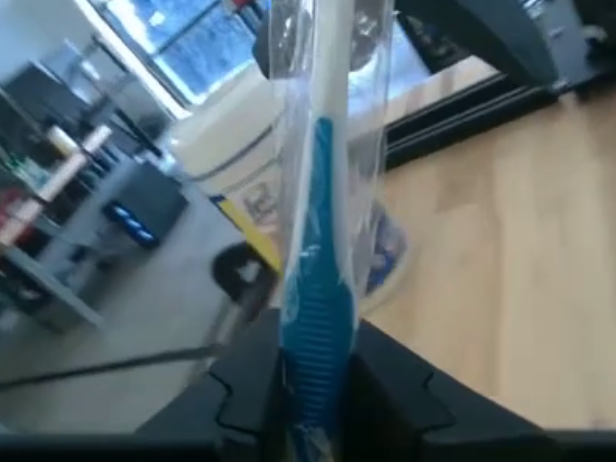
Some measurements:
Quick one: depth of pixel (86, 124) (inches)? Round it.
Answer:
153 in
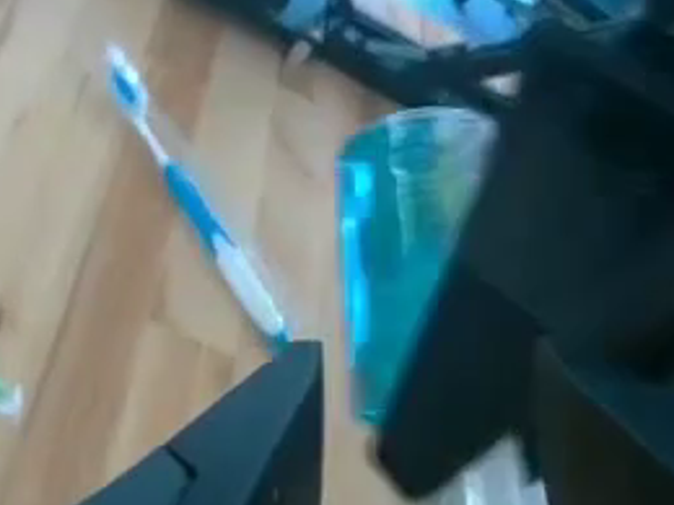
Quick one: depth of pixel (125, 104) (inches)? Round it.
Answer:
18 in
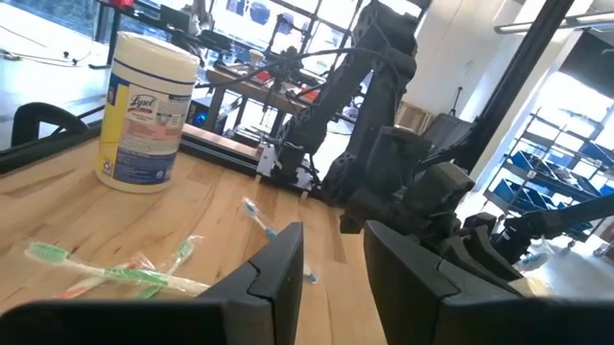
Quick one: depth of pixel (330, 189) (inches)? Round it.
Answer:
17 in
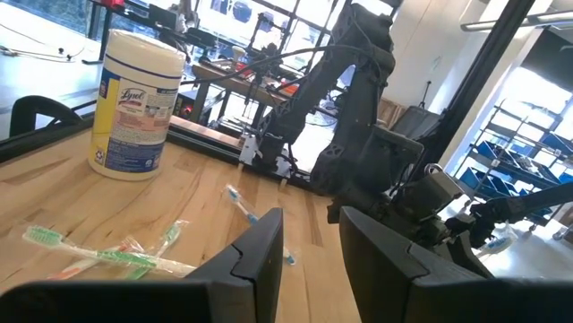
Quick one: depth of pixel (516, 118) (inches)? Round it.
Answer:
160 in
